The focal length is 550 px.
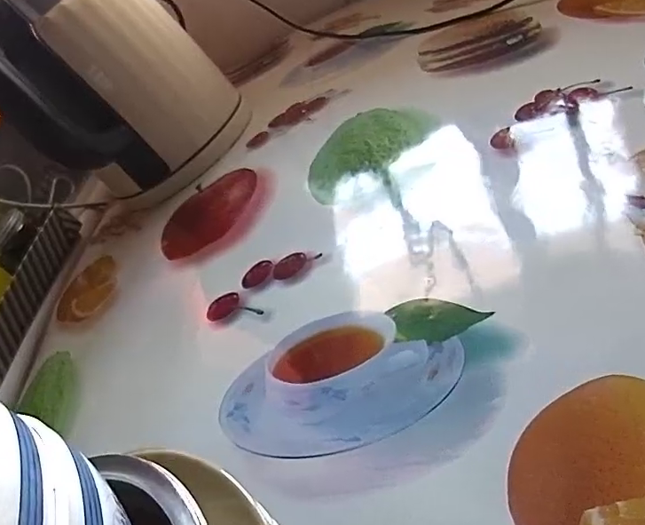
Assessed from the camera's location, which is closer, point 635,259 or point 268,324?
point 635,259

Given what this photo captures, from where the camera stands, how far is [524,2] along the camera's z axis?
363 mm

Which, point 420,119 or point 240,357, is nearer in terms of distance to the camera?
point 240,357

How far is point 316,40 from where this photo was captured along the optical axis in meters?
0.514

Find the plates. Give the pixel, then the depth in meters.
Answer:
(239,517), 0.145 meters

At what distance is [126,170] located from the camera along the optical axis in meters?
0.410

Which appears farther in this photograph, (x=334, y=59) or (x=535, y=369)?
(x=334, y=59)

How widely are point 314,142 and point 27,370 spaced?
302 millimetres

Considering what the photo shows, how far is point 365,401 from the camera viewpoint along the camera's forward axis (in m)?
0.200

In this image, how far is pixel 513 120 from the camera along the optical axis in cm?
27.2

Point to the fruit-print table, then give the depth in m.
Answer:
[506,233], 0.222 m

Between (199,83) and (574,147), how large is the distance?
286 mm

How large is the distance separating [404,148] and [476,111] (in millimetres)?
48

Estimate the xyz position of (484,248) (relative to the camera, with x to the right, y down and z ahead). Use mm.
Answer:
(68, -9, 223)

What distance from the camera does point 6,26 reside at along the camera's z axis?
1.024ft

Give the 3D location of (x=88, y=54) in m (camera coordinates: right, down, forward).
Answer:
(-0.155, -0.160, 0.352)

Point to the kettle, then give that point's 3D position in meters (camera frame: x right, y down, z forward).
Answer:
[98,73], at (-0.152, -0.147, 0.361)

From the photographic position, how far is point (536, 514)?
0.140 meters

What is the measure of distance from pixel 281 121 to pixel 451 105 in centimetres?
14.8

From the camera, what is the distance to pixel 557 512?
138 millimetres
